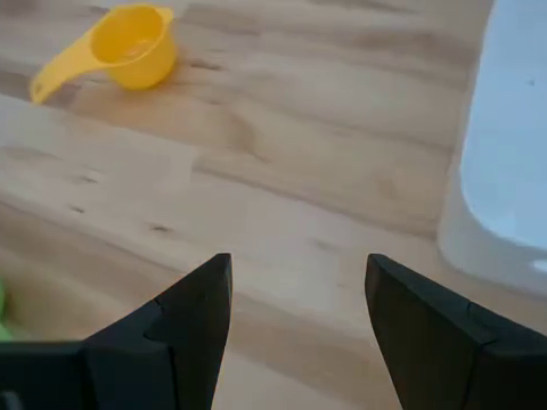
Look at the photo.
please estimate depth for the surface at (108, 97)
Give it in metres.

0.343

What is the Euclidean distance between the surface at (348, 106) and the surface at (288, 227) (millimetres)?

113

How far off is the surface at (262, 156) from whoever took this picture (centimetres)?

29.3

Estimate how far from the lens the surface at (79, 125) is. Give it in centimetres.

33.4

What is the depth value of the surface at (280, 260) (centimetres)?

25.6

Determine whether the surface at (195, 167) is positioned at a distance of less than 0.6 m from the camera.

Yes

